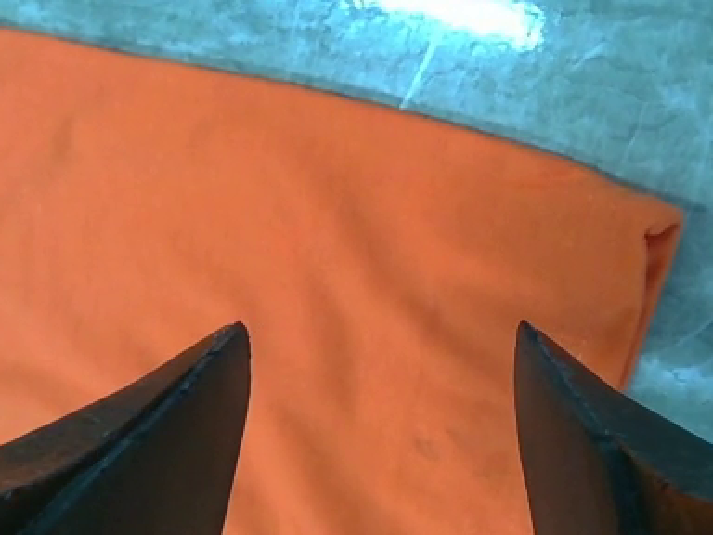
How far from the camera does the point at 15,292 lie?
0.265 m

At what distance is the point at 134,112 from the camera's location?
22.1 centimetres

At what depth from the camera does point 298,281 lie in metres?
0.210

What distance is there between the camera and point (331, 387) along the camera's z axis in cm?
21.5

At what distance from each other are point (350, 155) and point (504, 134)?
0.042 metres

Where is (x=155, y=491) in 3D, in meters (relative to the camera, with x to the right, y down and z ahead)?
(-0.026, 0.029, 0.097)

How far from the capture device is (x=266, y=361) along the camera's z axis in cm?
22.3

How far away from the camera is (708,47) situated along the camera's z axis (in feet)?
0.490

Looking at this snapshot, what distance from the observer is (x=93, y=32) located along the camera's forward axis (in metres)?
0.222

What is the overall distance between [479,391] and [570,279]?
40 mm

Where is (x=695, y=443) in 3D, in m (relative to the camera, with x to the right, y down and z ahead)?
(0.041, 0.021, 0.085)

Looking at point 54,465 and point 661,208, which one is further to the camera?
point 661,208

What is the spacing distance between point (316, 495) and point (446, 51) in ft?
0.452

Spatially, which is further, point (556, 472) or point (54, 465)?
point (556, 472)

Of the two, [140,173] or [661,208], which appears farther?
[140,173]

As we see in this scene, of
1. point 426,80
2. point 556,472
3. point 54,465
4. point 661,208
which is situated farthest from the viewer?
point 426,80

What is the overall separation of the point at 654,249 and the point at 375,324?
0.250 feet

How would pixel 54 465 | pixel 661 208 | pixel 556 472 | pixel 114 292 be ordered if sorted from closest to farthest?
1. pixel 54 465
2. pixel 556 472
3. pixel 661 208
4. pixel 114 292

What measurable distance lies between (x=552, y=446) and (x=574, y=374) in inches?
0.48

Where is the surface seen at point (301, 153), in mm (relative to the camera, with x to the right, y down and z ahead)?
(-15, -31, 199)

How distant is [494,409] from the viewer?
0.193 metres

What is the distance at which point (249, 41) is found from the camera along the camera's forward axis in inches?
7.84

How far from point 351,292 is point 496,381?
4.6 cm
